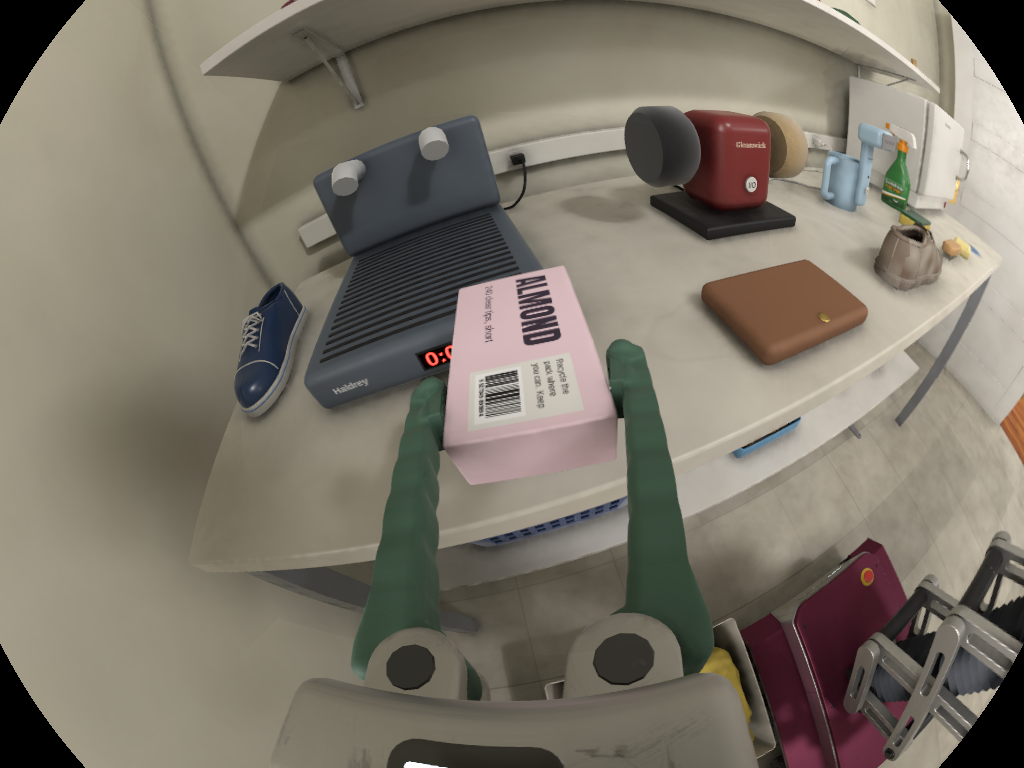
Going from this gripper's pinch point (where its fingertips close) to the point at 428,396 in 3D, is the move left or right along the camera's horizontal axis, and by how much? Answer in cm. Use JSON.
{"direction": "left", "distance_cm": 4.7}

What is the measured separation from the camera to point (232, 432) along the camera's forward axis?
0.348 meters

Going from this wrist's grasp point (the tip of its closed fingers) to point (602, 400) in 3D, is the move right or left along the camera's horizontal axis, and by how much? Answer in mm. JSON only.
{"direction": "right", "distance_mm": 27}

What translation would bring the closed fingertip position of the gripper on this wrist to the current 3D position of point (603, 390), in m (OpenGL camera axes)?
(0.028, -0.004, 0.040)

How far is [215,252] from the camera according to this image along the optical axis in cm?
48.0

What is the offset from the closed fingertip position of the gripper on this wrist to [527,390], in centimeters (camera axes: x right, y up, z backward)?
(-0.2, -0.4, 3.1)

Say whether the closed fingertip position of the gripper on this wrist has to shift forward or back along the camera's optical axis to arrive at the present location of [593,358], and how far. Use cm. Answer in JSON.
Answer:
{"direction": "back", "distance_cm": 2.7}

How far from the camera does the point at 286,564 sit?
0.227 metres

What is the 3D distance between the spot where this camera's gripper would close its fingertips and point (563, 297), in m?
0.050

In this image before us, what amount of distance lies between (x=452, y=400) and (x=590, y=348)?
0.213ft

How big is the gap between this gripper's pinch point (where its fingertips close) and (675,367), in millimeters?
154

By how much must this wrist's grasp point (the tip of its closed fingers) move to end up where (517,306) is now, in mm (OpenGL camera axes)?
(-5, 41, -12)

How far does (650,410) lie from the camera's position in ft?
0.354

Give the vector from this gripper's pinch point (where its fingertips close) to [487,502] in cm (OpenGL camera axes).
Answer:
(-2.4, -8.1, -4.9)

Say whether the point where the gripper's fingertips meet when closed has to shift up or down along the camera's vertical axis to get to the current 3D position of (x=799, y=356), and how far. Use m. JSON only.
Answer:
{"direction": "up", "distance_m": 0.023}

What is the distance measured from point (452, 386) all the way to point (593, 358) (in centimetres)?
6.4

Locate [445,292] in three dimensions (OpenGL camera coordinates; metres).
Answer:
(-0.064, 0.089, -0.323)

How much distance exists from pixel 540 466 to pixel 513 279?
0.385 ft

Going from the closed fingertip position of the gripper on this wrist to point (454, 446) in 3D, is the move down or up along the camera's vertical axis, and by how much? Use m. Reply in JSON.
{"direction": "down", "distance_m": 0.026}

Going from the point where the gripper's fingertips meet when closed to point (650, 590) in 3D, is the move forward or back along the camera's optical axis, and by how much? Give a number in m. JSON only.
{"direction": "back", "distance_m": 0.123}
